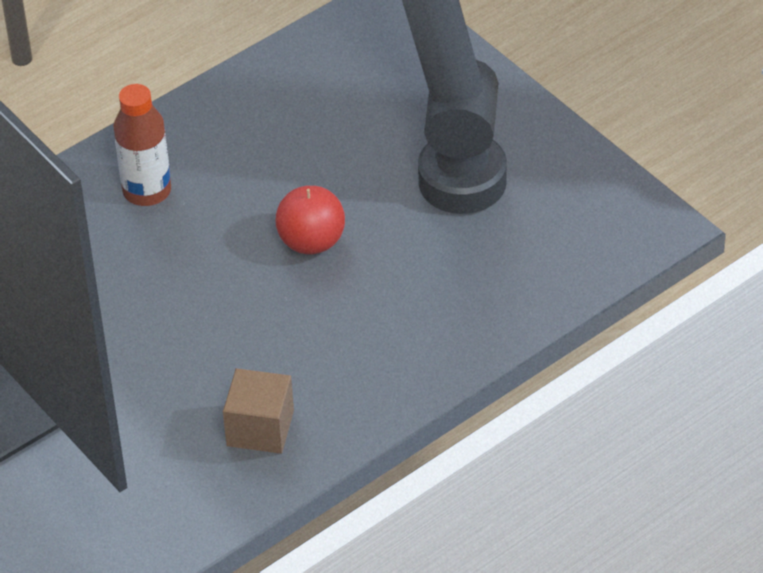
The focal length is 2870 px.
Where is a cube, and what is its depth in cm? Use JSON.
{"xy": [258, 411], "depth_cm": 252.0}
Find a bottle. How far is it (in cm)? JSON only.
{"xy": [141, 148], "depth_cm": 270.4}
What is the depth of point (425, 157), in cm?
274.6
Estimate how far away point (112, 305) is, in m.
2.677
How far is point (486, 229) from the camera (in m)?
2.728
